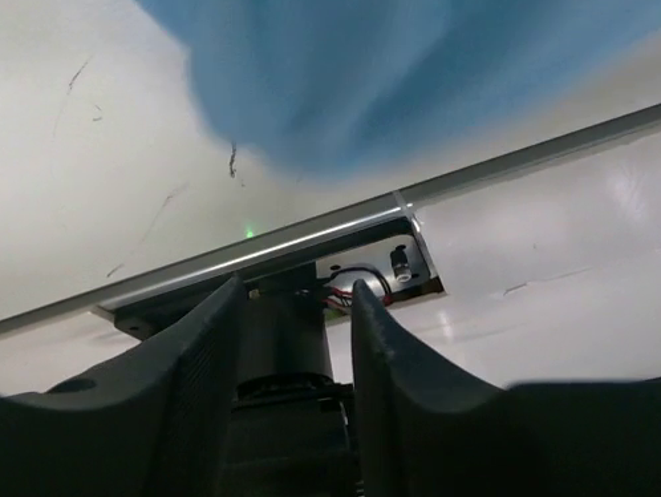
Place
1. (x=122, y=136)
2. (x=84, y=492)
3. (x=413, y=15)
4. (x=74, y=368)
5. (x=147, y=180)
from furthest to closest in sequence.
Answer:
(x=74, y=368) → (x=147, y=180) → (x=122, y=136) → (x=413, y=15) → (x=84, y=492)

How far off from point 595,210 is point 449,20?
7.07 inches

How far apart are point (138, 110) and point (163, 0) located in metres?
0.051

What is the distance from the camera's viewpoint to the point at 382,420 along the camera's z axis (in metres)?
0.072

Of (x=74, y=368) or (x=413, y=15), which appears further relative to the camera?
(x=74, y=368)

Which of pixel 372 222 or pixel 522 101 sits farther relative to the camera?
pixel 372 222

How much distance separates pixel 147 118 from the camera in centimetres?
20.7

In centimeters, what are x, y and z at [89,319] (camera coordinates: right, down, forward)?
(-15.1, 4.5, 32.4)

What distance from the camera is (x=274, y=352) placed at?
0.287 m

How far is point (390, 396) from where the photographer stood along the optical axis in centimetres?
7.1

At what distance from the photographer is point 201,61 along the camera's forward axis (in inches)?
7.38

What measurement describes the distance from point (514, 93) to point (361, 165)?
0.075 meters

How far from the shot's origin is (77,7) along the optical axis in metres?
0.162

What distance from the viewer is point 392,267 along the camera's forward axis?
33.5 cm

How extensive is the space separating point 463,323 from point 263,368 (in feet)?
0.690

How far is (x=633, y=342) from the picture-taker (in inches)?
21.98

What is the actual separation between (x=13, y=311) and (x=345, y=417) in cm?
22.2

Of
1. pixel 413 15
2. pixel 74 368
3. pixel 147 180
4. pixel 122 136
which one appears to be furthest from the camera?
pixel 74 368

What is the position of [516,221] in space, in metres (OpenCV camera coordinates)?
(0.108, -0.016, 0.305)

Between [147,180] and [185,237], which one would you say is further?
[185,237]

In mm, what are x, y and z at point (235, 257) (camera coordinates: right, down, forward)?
(-55, 5, 302)

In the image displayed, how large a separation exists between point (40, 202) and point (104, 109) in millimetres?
71

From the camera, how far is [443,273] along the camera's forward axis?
0.349m
